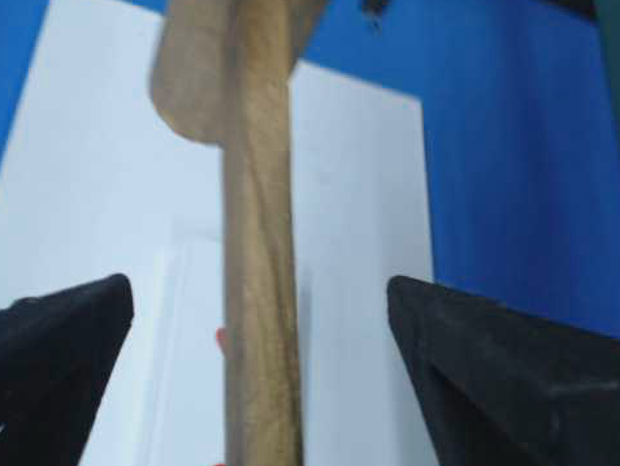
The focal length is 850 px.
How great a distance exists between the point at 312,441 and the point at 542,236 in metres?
0.21

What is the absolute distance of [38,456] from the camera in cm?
12.3

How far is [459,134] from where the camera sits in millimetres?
522

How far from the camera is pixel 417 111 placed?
1.694ft

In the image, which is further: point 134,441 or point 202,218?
point 202,218

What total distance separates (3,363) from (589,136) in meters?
0.53

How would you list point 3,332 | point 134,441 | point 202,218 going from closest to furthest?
1. point 3,332
2. point 134,441
3. point 202,218

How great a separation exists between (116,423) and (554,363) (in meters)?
0.28

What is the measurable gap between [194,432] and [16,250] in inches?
4.43

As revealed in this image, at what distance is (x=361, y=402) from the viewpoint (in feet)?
1.28

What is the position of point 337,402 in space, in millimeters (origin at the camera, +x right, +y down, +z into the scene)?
(12, 77, 385)

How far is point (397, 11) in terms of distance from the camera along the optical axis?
56.5 centimetres

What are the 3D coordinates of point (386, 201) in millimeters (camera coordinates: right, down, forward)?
(42, -17, 466)

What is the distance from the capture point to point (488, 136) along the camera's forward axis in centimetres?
53.2

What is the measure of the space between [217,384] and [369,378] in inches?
3.21

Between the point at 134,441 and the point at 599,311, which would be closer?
the point at 134,441

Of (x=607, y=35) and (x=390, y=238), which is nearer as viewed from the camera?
(x=390, y=238)

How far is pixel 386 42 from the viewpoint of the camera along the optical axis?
1.779 feet

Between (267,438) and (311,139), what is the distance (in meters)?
0.36

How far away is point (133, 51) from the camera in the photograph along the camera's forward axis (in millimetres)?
452

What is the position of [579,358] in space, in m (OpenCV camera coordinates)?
(0.030, 0.014, 0.094)

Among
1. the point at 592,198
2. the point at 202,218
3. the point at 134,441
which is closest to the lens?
the point at 134,441

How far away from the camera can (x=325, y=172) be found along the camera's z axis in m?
0.46
